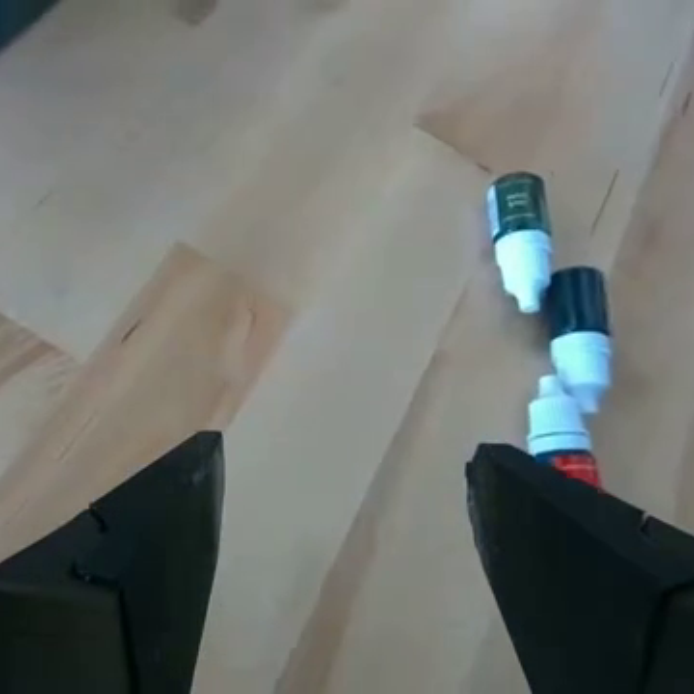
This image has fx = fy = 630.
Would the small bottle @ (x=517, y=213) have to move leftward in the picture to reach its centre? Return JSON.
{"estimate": "yes"}
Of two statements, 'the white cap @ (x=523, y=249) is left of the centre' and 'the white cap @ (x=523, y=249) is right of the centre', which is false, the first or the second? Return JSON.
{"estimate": "the first"}
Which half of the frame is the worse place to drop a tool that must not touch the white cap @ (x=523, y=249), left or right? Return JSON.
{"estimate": "right"}
